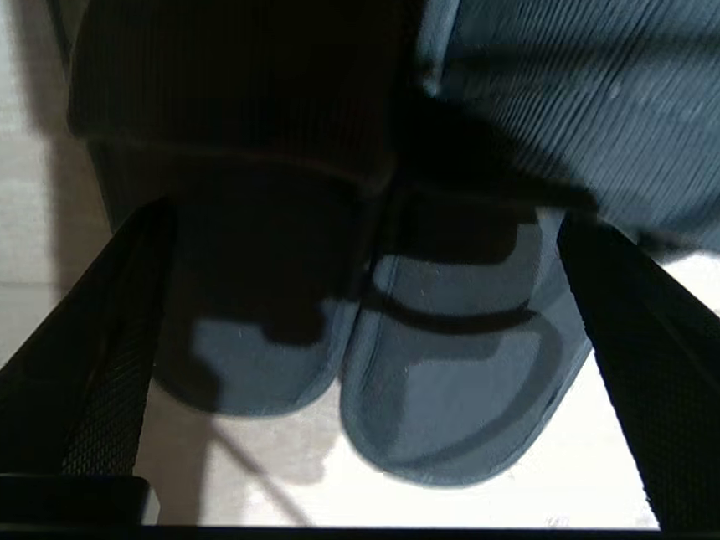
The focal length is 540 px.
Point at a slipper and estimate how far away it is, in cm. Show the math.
Location: (468, 348)
Edges: (362, 309), (576, 373)
Span in pixels = √((576 - 362)² + (373 - 309)²) = 223 px
Actual span ≈ 7.7 cm
Depth = focal length · actual span / span in pixels = 540 · 7.7 / 223 = 18.6 cm
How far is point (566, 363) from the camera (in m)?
0.180
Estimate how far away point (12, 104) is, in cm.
15.1
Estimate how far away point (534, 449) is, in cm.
23.5
